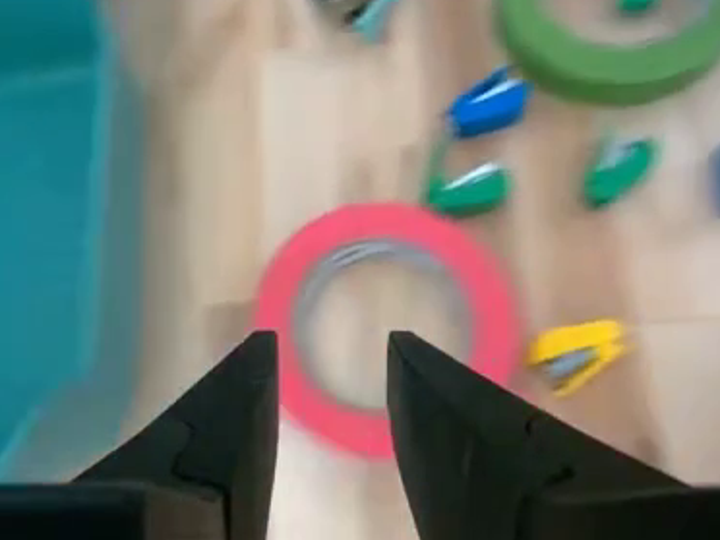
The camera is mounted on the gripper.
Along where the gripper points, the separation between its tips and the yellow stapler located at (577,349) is 15 cm.
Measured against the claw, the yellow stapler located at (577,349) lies right.
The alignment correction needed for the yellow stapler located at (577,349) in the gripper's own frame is 12 cm to the right and 8 cm down.
